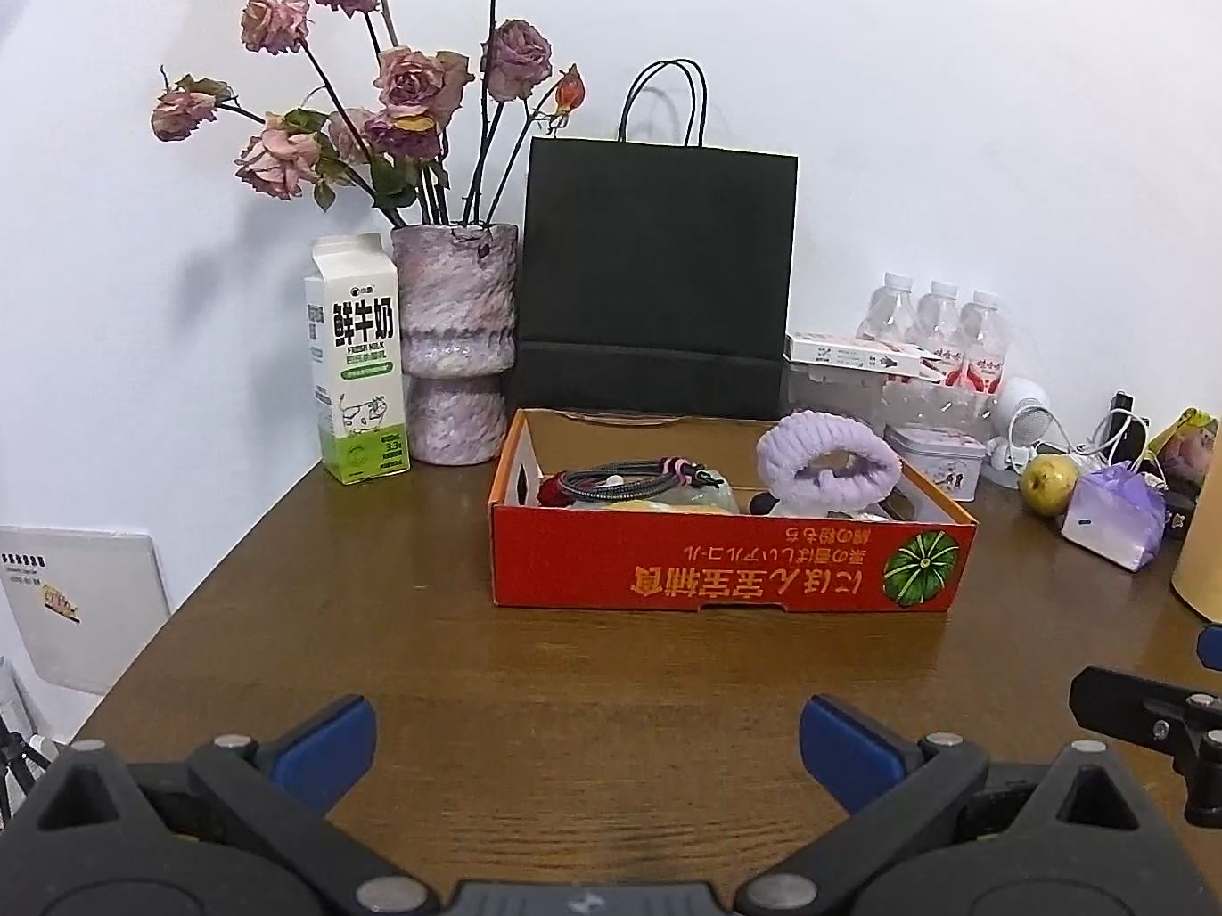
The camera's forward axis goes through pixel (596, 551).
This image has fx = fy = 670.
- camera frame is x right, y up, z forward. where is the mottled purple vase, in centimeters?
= (-12.2, 24.1, 57.0)
